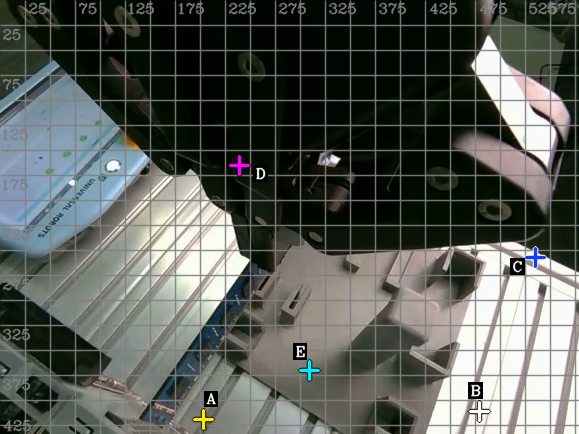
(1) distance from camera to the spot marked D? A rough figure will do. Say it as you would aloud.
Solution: four inches
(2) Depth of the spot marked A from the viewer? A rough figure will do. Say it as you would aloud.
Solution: thirteen inches
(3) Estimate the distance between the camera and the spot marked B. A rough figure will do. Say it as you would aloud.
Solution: thirteen inches
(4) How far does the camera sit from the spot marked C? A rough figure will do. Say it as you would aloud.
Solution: seventeen inches
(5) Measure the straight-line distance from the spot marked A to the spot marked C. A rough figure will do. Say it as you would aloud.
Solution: sixteen inches
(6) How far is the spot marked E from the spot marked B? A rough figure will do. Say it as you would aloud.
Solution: six inches
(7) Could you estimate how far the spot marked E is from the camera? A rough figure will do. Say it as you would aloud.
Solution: thirteen inches
